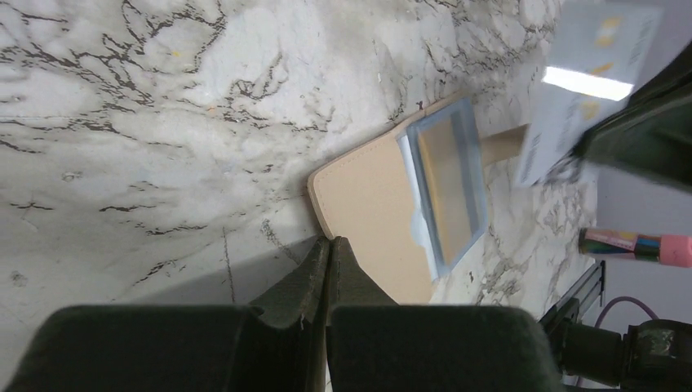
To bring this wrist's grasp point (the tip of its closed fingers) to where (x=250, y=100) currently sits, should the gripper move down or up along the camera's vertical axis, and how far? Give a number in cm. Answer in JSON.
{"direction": "up", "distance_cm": 5.4}

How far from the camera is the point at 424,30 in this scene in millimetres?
203

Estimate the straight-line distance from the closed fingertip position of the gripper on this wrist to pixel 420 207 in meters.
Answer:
0.07

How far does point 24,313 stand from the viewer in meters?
0.08

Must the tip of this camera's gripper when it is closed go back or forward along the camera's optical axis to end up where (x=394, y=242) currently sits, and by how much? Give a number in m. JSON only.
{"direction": "forward", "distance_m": 0.036}

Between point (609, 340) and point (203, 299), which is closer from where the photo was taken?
point (203, 299)

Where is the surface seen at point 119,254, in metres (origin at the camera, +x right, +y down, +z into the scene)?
(-0.064, 0.015, 0.098)

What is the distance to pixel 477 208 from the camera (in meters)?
0.26

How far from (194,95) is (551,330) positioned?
466mm

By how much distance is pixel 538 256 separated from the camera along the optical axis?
0.39 m

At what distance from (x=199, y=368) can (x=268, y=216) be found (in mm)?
105

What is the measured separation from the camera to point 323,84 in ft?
0.49

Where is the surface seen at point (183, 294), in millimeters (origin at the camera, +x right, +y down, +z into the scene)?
(-53, 30, 111)

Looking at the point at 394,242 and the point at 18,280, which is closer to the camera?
the point at 18,280

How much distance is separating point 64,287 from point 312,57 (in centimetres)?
11.4

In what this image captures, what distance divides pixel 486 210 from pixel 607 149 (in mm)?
104

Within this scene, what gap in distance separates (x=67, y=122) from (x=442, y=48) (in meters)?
0.20

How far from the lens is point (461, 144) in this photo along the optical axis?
9.31 inches

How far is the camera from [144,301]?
0.339ft

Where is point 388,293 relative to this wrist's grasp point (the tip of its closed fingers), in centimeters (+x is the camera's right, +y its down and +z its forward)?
(2.8, 3.0, 3.5)

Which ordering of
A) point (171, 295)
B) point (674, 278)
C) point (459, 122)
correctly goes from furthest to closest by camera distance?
point (674, 278), point (459, 122), point (171, 295)

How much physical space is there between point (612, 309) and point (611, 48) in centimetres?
69.3

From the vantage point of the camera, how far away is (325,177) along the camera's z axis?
146 mm

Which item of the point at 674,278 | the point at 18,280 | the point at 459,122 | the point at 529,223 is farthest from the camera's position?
the point at 674,278

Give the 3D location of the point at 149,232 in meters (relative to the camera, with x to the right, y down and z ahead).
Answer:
(-0.059, 0.009, 0.104)

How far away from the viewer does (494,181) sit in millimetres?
288

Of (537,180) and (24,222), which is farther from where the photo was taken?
(537,180)
